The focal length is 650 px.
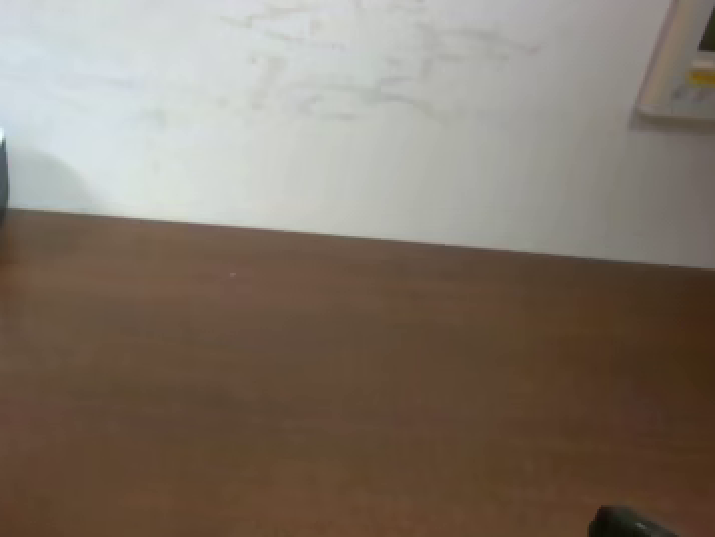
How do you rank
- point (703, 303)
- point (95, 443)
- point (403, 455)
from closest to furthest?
point (95, 443) → point (403, 455) → point (703, 303)

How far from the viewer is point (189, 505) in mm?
304

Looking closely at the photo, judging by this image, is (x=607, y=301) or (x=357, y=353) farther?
(x=607, y=301)

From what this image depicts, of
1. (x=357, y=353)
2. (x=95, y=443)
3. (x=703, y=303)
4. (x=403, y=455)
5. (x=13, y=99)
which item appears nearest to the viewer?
(x=95, y=443)

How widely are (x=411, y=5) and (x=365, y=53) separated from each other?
5.1 cm

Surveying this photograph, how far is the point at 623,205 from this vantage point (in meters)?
0.66

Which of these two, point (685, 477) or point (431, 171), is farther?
point (431, 171)

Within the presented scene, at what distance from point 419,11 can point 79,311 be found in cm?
36.6

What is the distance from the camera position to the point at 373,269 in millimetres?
583

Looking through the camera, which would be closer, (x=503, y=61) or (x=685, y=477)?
(x=685, y=477)

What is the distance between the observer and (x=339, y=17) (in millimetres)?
554

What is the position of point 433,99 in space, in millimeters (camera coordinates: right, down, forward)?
(63, -147, 594)

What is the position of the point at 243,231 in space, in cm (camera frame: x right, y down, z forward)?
(-11.0, -3.5, 61.4)

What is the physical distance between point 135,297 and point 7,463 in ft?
0.62

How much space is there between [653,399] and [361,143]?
310mm

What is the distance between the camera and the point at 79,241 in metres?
0.54

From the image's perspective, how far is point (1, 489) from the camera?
28.9cm

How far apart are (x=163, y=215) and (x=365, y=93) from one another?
218mm

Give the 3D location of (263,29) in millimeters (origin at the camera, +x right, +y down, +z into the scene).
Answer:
(-81, -201, 550)

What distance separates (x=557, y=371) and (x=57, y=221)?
44.1cm

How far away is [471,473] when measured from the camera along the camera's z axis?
36.6 centimetres

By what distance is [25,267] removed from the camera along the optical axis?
1.601ft

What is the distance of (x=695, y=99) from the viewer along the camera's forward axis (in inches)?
24.15
